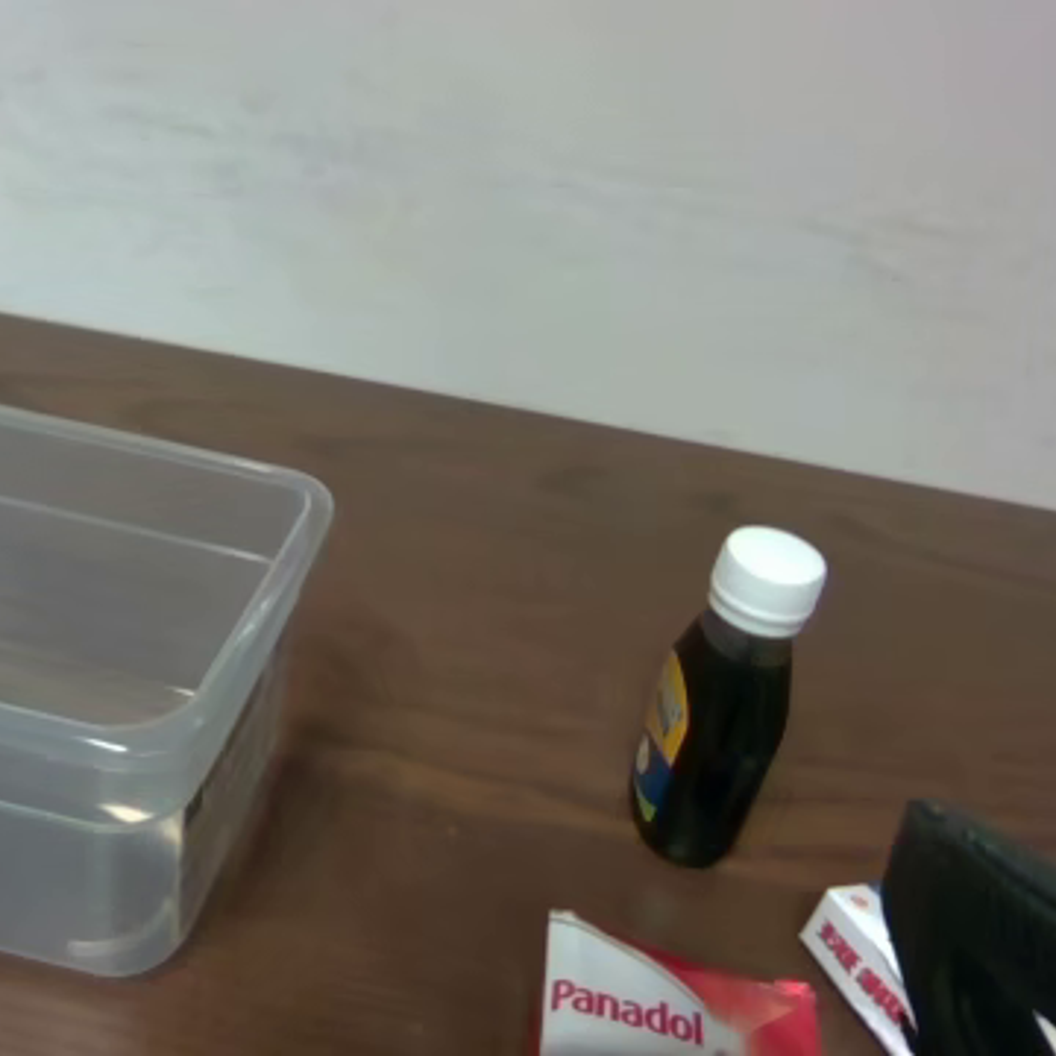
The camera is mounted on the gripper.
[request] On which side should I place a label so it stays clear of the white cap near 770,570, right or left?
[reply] Left
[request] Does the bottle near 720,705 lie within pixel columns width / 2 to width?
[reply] Yes
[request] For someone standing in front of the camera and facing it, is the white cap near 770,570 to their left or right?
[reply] Left
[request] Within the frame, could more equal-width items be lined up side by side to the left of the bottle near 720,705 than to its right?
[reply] Yes
